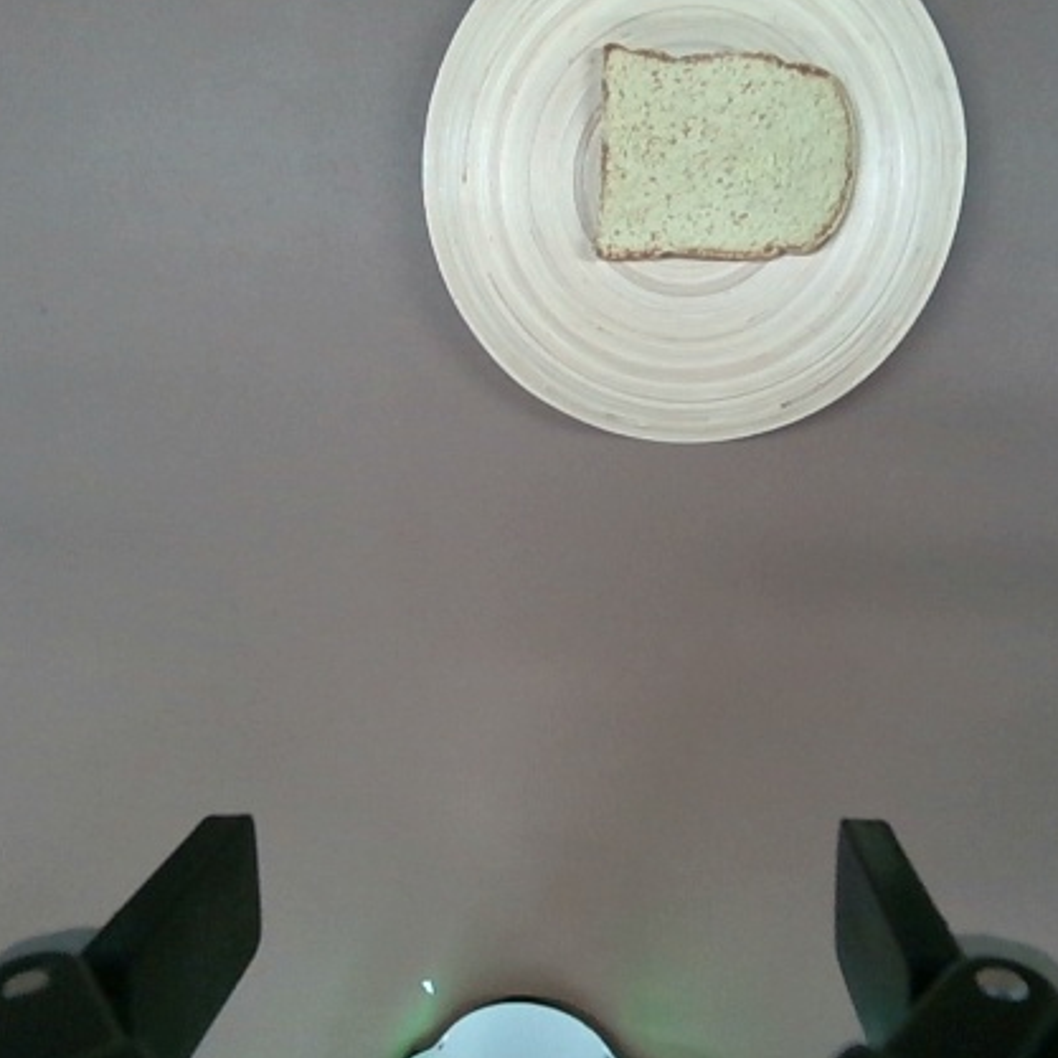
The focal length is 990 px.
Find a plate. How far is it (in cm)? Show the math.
Location: (671, 348)
Endpoints: (424, 163), (965, 163)
Size in pixels = 965 - 424 = 541 px
True size ≈ 30.1 cm
Depth = focal length * true size / size in pixels = 990 * 30.1 / 541 = 55.1 cm
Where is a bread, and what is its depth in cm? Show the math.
Location: (729, 150)
Endpoints: (602, 152), (852, 165)
Size in pixels = sqrt((852 - 602)^2 + (165 - 152)^2) = 250 px
True size ≈ 14.1 cm
Depth = focal length * true size / size in pixels = 990 * 14.1 / 250 = 55.8 cm
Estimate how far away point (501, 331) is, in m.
0.587
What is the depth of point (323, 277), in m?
0.616
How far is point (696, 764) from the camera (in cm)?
67.9
